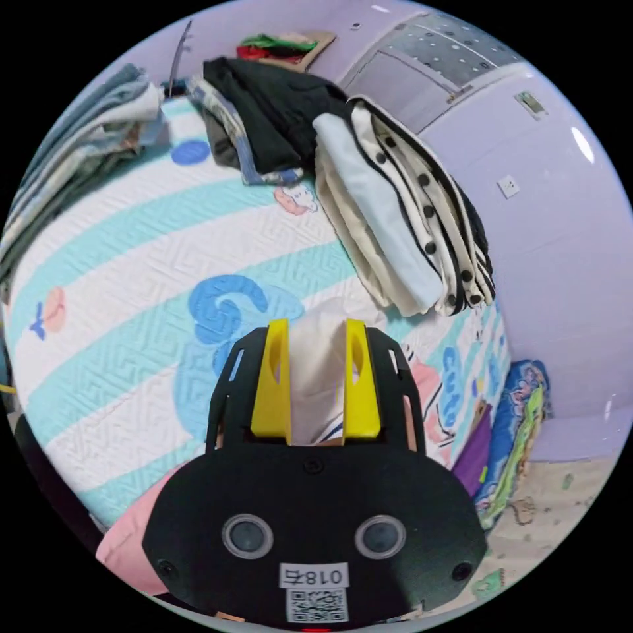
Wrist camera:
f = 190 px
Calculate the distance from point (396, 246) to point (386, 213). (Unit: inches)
About 1.5 inches apart.
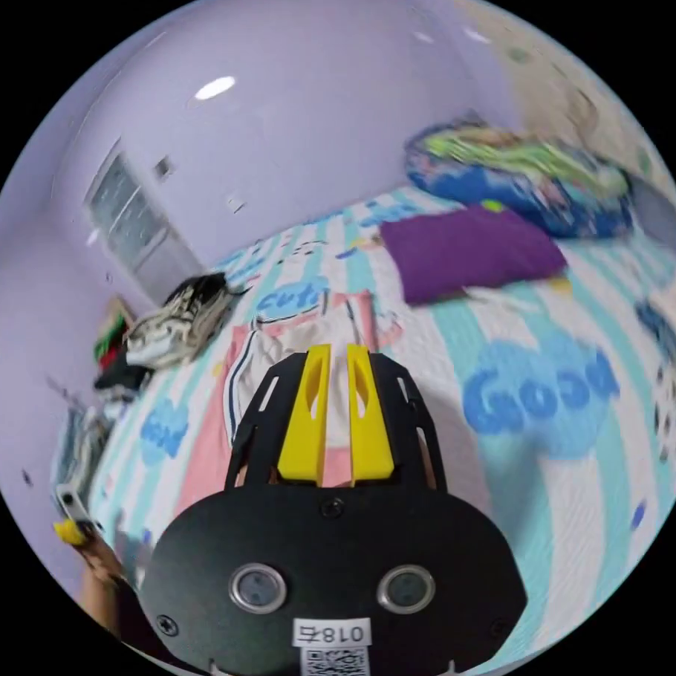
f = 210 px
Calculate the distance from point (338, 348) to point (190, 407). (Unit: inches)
About 11.5 inches apart.
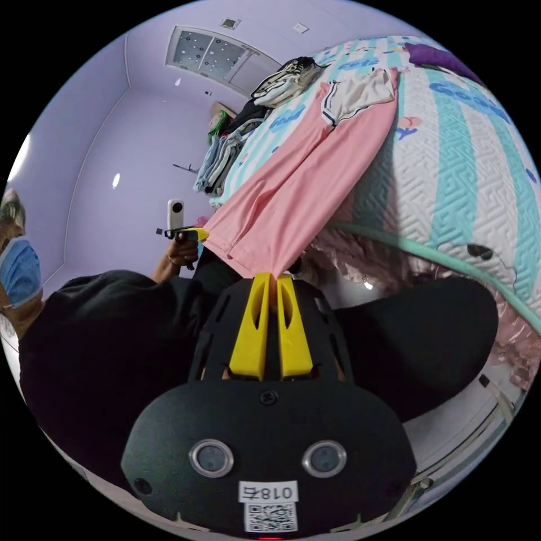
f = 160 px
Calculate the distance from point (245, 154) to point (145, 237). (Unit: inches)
About 85.2 inches apart.
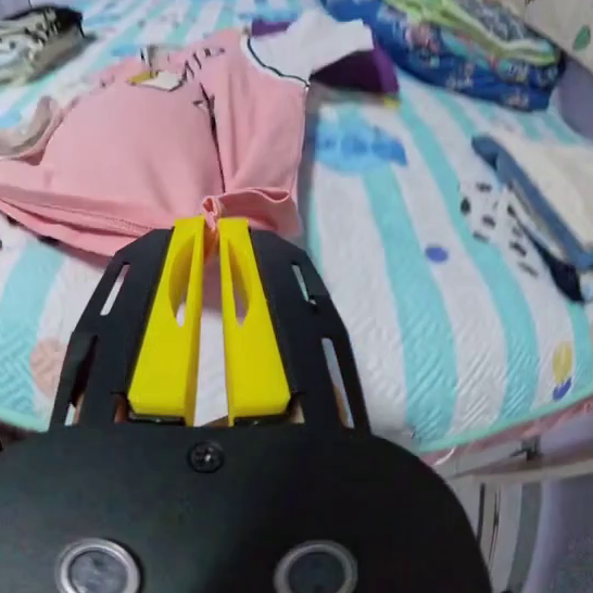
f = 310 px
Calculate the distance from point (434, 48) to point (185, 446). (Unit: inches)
About 28.7 inches apart.
